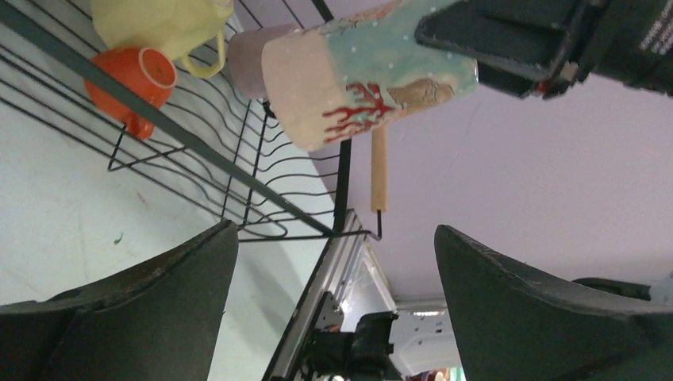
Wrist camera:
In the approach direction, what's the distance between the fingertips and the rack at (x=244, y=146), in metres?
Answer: The rack at (x=244, y=146): 0.274 m.
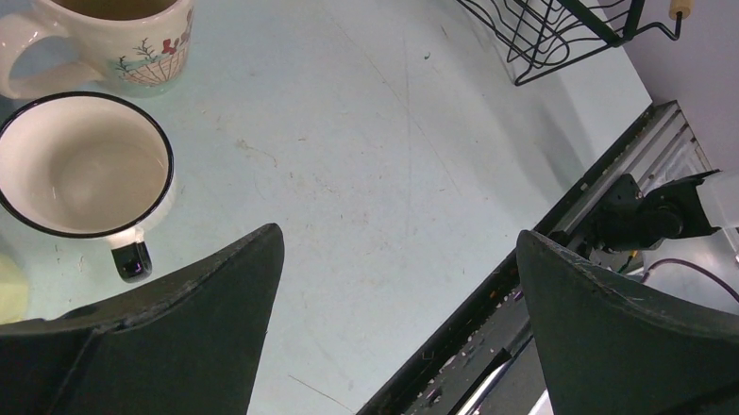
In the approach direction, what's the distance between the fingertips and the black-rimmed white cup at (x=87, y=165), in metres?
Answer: The black-rimmed white cup at (x=87, y=165): 0.133 m.
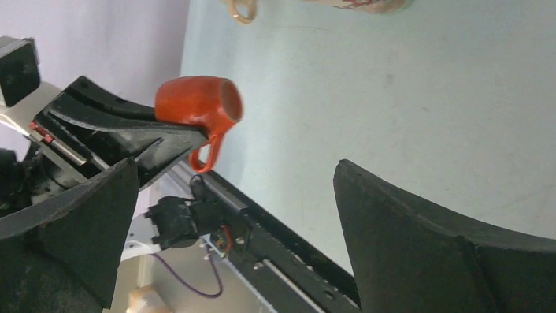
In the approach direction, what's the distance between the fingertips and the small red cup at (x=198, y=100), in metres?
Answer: The small red cup at (x=198, y=100): 0.100 m.
